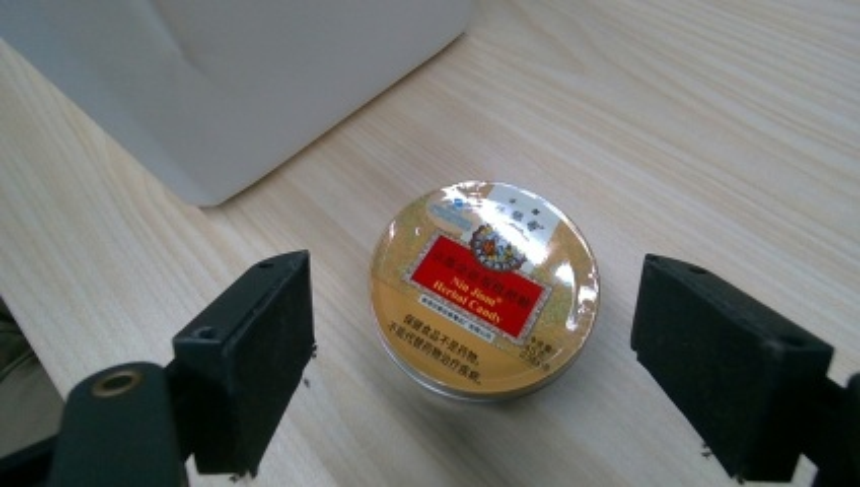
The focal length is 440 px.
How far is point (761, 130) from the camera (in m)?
0.184
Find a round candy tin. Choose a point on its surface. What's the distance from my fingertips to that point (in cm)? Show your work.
Where the fingertips would meet: pixel (463, 277), depth: about 11.2 cm
Round candy tin: pixel (485, 287), depth: about 13.1 cm
Forward = object depth - fingertip depth = 13.1 - 11.2 = 1.9 cm
Right of the fingertips: about 0.8 cm
Down from the fingertips: about 0.4 cm
Straight-line distance = sqrt(forward^2 + right^2 + down^2) = sqrt(1.9^2 + 0.8^2 + 0.4^2) = 2.1 cm
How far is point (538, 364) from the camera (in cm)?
12.0
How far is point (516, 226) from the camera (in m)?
0.140
